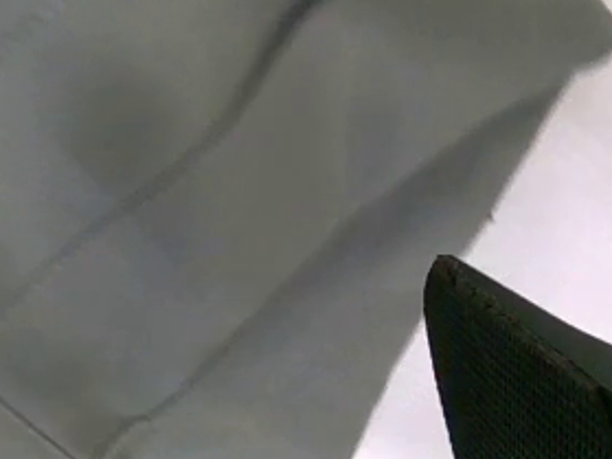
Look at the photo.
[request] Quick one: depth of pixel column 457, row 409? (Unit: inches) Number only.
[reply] 5.3
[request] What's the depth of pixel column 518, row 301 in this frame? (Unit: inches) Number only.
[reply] 4.8
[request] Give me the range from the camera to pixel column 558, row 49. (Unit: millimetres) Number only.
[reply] 211
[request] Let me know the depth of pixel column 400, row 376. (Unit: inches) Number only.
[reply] 10.1
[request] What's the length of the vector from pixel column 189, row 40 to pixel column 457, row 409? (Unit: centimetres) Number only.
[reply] 10.5
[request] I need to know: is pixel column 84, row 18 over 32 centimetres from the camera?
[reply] No
